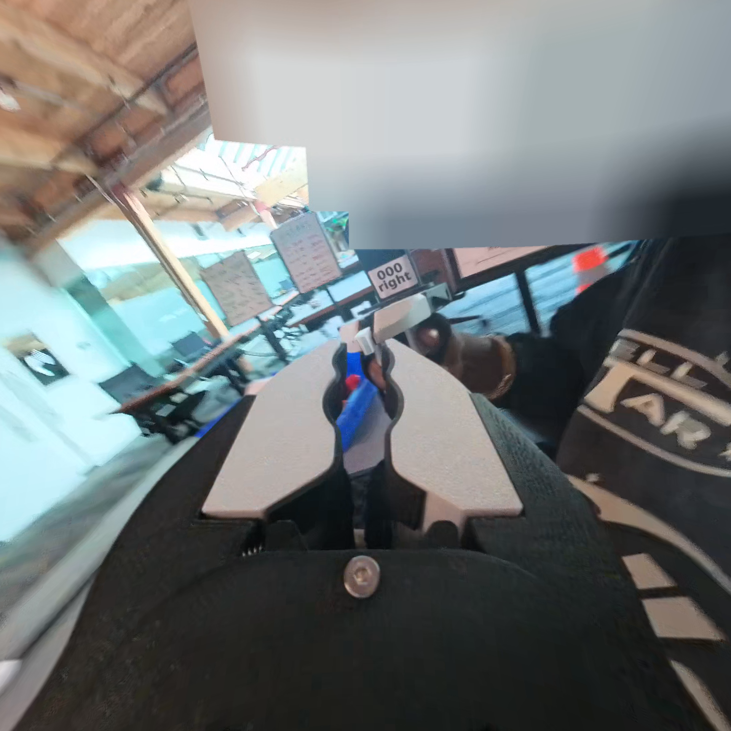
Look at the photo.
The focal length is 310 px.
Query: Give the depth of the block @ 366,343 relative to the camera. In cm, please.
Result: 16.0
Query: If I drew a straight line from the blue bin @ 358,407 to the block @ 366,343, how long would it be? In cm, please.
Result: 37.1
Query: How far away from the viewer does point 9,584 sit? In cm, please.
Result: 228.3
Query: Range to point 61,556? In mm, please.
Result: 2310
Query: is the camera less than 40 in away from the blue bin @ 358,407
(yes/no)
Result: Yes.
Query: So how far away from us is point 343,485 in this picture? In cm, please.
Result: 38.4
